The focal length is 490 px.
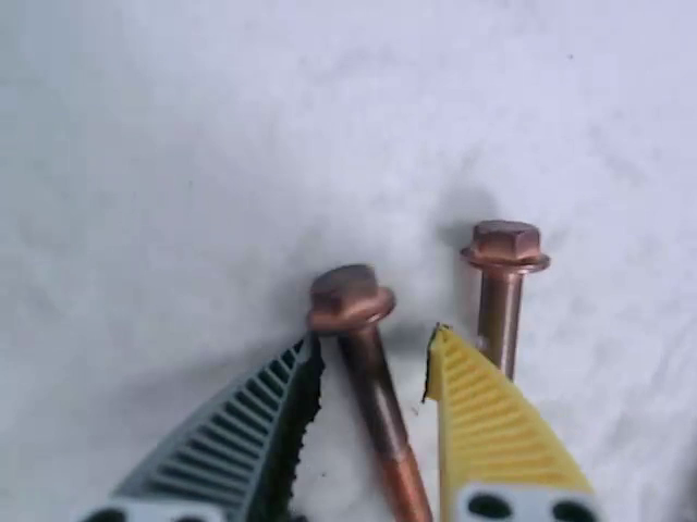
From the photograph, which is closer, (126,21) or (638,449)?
(126,21)

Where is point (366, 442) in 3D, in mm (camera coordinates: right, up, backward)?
(5, -53, -145)

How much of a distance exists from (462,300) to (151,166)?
0.09 meters

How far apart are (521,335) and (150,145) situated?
11.6 cm

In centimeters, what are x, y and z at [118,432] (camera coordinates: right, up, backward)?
(-5.9, -4.3, -12.6)

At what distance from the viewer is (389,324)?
139 mm

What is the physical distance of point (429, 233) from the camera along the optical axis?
0.451 ft

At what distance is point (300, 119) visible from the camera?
0.13 m

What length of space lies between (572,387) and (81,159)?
5.98 inches

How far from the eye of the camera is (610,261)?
15.1cm

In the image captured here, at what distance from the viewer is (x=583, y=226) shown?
0.15 metres

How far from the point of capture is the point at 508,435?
91mm

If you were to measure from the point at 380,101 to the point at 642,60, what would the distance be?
7.9 centimetres

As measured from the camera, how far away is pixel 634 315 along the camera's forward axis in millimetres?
155

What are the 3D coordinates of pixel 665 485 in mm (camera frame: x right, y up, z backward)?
(106, -75, -164)

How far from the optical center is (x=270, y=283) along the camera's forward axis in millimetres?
131

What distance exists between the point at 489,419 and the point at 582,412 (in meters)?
0.08

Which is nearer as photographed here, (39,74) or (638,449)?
(39,74)

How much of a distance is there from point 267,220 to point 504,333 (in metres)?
0.07

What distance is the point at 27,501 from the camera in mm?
125
